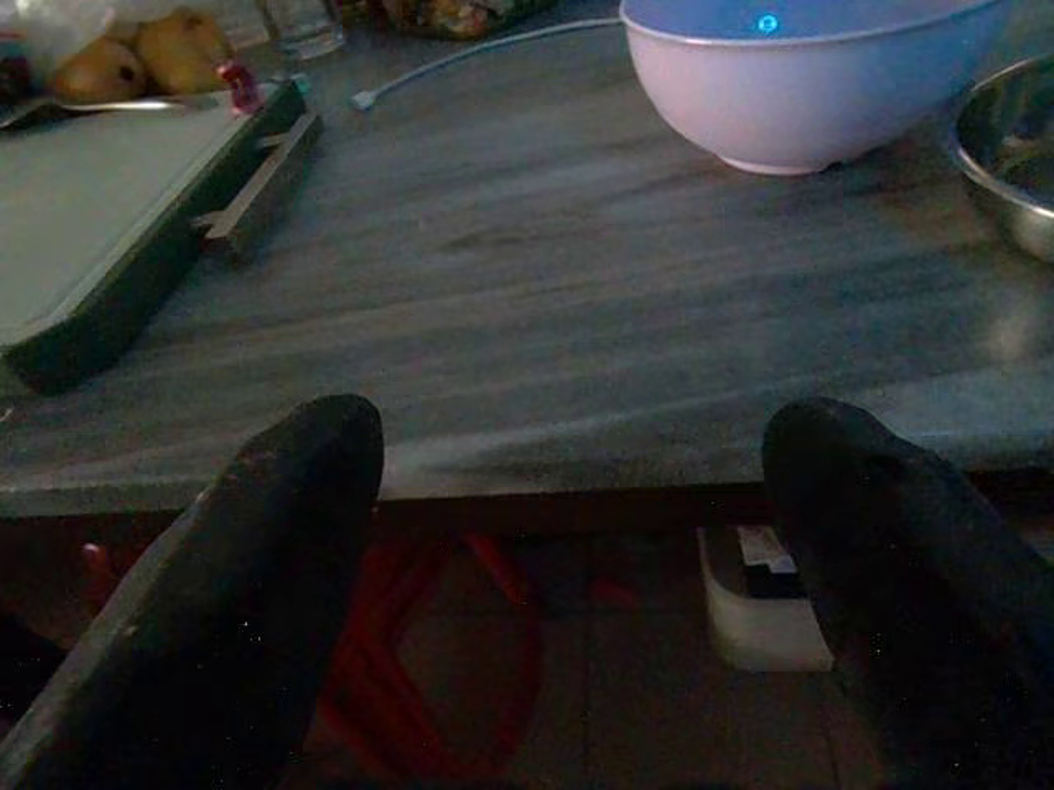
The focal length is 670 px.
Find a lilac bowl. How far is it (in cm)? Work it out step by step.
Location: (807, 74)
Edge pixels: (643, 88), (960, 88)
Size in pixels = 960 − 643 = 317 px
Real size ≈ 10.3 cm
Distance = focal length × real size / size in pixels = 670 × 10.3 / 317 = 21.8 cm
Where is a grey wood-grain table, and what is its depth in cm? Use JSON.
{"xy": [544, 315], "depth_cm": 21.8}
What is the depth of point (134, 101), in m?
0.42
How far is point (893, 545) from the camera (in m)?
0.07
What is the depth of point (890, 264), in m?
0.20
